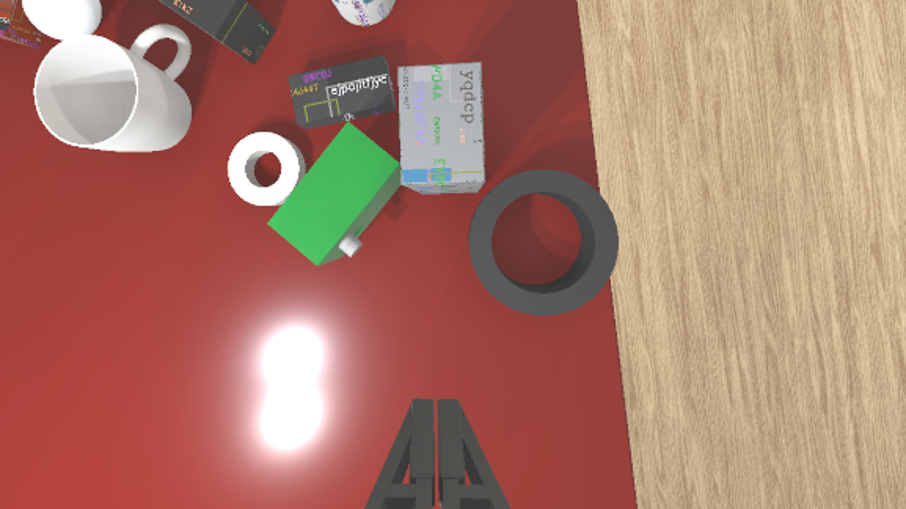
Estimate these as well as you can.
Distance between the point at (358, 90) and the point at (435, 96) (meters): 0.150 metres
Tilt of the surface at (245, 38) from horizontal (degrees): 90°
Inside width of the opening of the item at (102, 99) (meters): 0.079 metres
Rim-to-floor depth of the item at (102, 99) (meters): 0.086 metres
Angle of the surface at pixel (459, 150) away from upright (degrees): 90°
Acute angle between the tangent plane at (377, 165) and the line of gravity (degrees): 90°
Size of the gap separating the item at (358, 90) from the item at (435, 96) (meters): 0.021 metres
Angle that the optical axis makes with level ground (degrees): 85°
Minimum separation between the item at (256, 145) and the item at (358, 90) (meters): 0.017 metres
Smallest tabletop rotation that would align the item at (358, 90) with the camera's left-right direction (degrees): 10°
